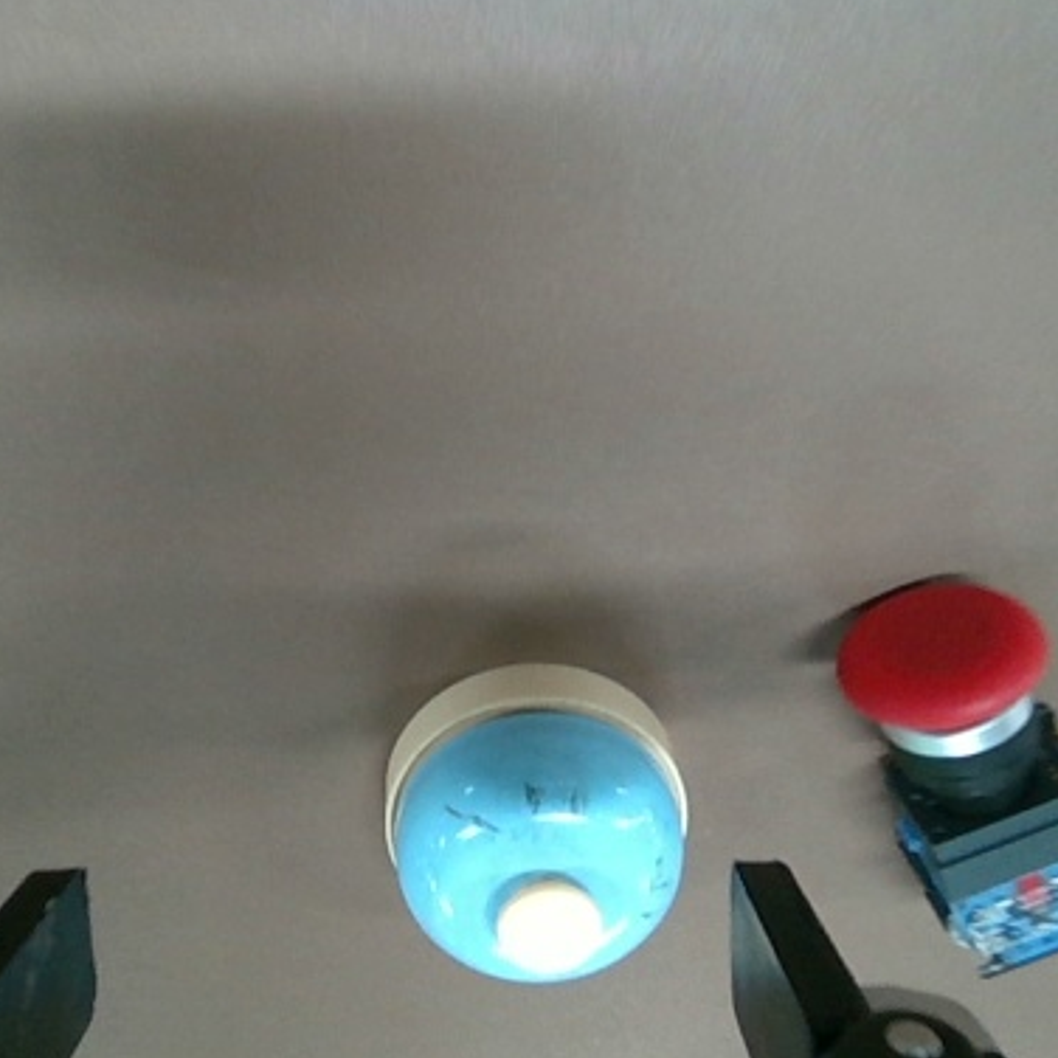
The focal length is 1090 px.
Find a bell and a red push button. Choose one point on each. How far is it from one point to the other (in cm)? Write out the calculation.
Bell: at (536, 839), depth ≈ 20.3 cm
Red push button: at (977, 780), depth ≈ 20.7 cm
Gap across the image ≈ 8.5 cm
Depth gap = 20.7 - 20.3 = 0.4 cm
Total distance = √(gap across the image² + depth gap²) = √(8.5² + 0.4²) = 8.5 cm
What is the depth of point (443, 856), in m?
0.21
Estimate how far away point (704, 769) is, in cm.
23.8
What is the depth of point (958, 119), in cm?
18.9
